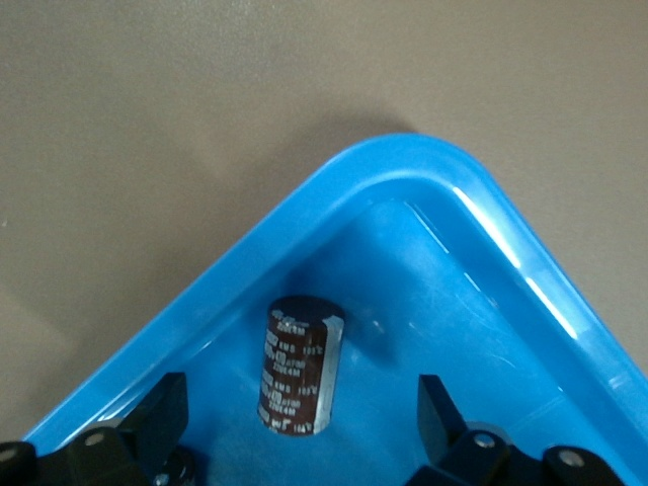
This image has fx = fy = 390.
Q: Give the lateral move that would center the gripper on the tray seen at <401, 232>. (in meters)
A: 0.040 m to the right
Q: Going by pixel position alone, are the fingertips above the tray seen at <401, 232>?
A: no
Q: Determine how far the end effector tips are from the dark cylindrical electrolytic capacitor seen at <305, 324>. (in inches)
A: 1.8 in
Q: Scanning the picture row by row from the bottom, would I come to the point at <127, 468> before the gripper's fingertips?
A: yes
